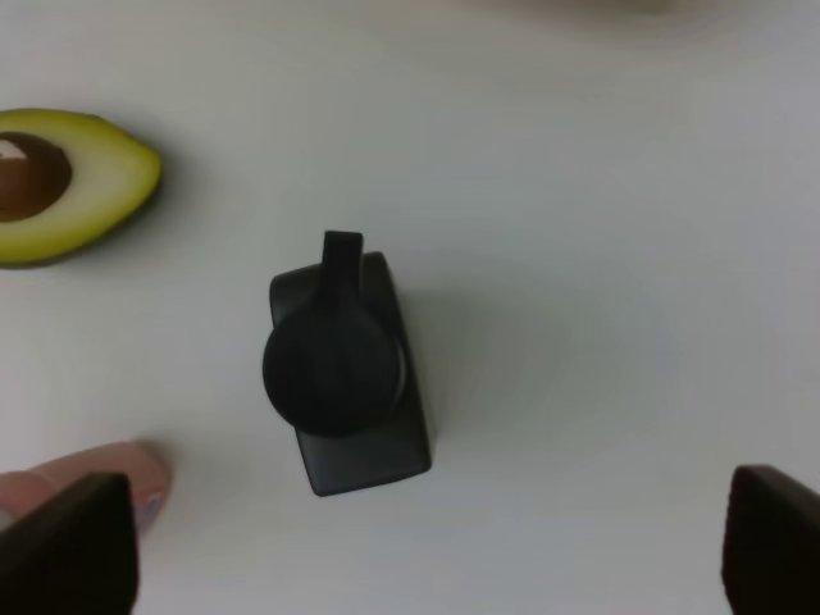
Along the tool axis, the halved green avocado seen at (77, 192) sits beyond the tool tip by 0.183 m.
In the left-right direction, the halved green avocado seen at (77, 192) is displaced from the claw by 0.126 m to the left.
